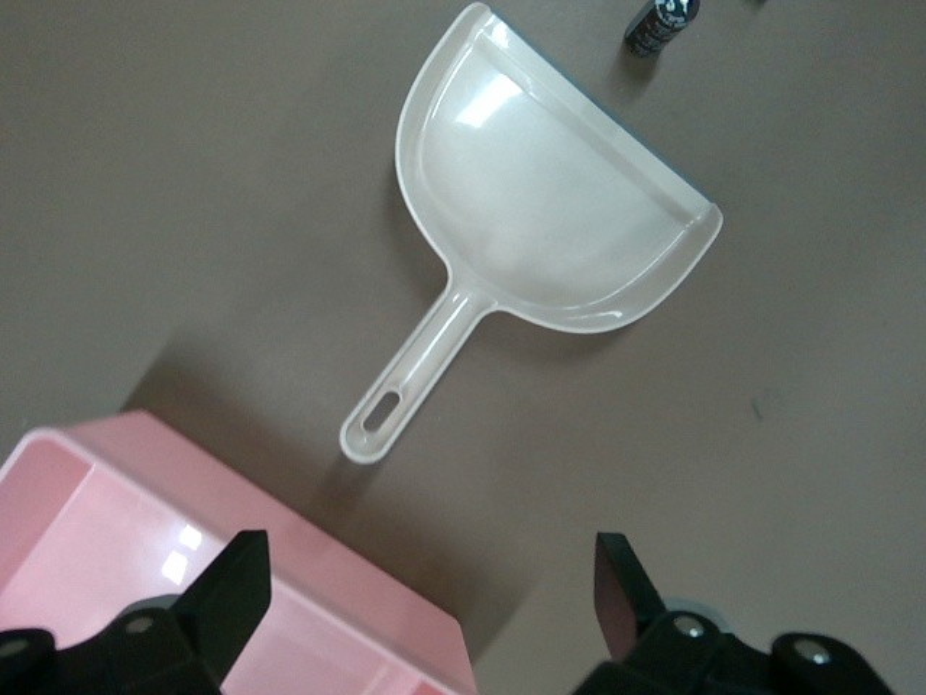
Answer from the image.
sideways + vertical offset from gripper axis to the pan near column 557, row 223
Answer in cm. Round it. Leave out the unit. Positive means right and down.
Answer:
[8, -14]
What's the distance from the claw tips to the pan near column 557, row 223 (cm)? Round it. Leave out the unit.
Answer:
31
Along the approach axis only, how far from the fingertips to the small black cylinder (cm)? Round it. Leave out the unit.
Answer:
24
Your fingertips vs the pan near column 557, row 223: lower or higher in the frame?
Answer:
lower
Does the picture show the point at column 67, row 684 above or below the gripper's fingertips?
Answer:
below
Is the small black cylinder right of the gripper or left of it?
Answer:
right
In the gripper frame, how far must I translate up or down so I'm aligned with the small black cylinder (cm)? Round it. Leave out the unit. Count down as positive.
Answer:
-26
